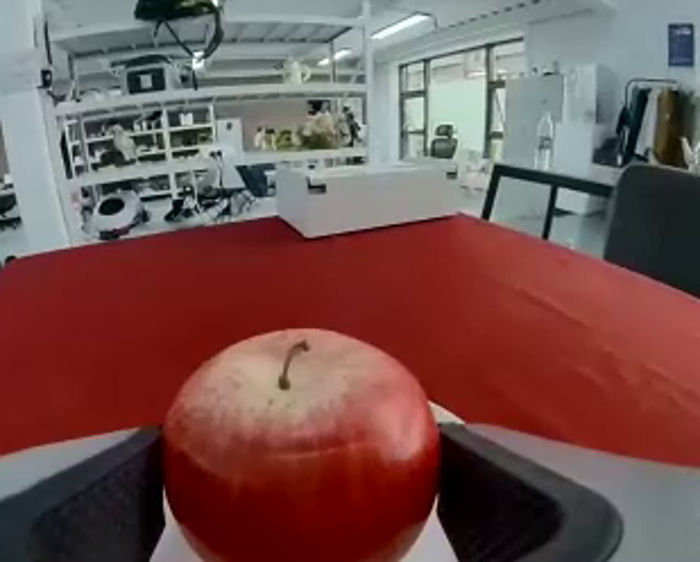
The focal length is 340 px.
Depth estimate for point (x=180, y=82), please.
Answer:
About 1.81 m
What's the camera's distance to point (x=191, y=41)?
Answer:
About 1.83 m
Not the pixel distance, the real one: how far is point (x=191, y=41) from point (x=279, y=236)?
Answer:
About 2.29 m
